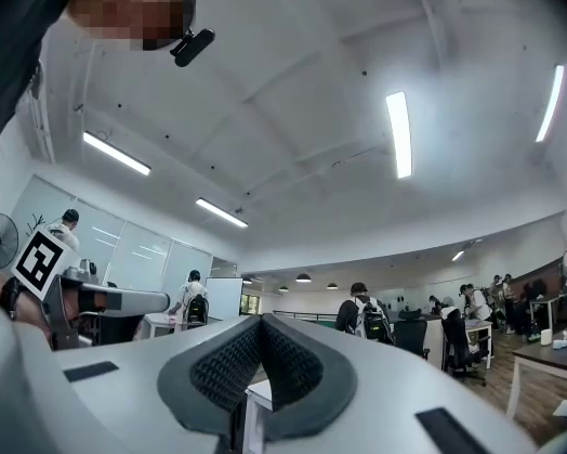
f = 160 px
Of pixel 357,106 and pixel 357,250, the camera is farther from pixel 357,250.
In camera coordinates, pixel 382,156 has a depth of 2.88 m.
Pixel 295,114 sits 2.36 m from the camera.
